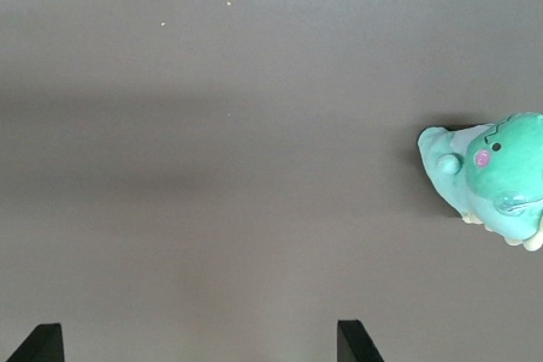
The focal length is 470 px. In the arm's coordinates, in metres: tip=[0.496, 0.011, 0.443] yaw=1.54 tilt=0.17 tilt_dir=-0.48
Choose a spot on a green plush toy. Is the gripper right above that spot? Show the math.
Green plush toy: at (513, 173)
Going straight down, the gripper lands at: (244, 115)
Offset right in the picture: about 0.253 m
Offset up in the picture: about -0.026 m
Picture right, in the arm's axes = (cos(yaw), sin(yaw)) = (cos(1.54), sin(1.54)) = (0.031, 1.000)
Picture up, in the arm's axes = (-sin(yaw), cos(yaw)) = (-1.000, 0.031)
Move = offset right * picture right + offset up * picture up = 0.253 * (0.031, 1.000) + (-0.026) * (-1.000, 0.031) = (0.034, 0.252) m
New position = tip + move = (0.496, 0.011) + (0.034, 0.252) = (0.530, 0.263) m
Length of the move = sqrt(0.034^2 + 0.252^2) = 0.254 m
Lined up (within 0.02 m)? 0.254 >= 0.02, so no
